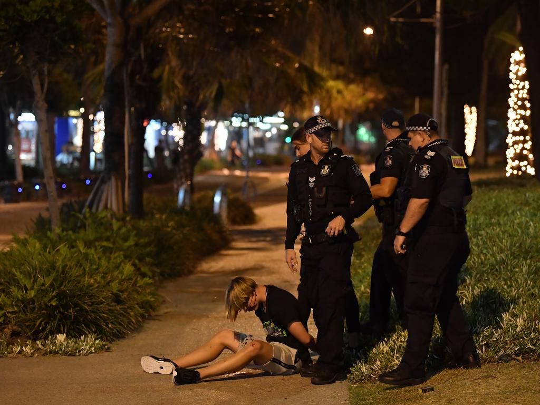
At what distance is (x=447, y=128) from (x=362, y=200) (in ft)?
153

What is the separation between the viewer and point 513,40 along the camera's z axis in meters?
32.8

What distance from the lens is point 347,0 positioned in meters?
13.6

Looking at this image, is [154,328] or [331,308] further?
[154,328]

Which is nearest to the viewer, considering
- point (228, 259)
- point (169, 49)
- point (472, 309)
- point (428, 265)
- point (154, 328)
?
point (428, 265)

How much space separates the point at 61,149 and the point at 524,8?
3473cm

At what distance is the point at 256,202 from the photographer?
2502cm

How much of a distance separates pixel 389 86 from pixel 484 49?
5.84 m

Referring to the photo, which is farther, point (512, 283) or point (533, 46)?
point (533, 46)

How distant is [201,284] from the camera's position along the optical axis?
10906 millimetres

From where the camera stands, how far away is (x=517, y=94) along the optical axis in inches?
982

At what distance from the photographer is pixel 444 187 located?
5875 mm

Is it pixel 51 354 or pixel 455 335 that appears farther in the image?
pixel 51 354

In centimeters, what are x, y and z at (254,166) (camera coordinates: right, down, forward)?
(-86, -203, 5028)

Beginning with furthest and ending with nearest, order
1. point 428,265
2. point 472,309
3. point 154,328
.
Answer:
point 154,328
point 472,309
point 428,265

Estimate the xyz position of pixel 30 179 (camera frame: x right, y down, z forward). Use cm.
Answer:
(-786, -75, 2884)

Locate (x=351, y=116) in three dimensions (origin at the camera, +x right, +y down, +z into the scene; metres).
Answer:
(4.38, -4.63, 47.25)

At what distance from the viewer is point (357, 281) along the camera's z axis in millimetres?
9648

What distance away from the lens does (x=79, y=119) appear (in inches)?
1864

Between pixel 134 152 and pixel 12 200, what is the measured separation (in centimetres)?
921

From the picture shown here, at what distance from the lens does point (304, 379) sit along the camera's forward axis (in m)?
6.41

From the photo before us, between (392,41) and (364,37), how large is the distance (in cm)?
1986

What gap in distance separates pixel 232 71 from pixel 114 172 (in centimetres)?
479
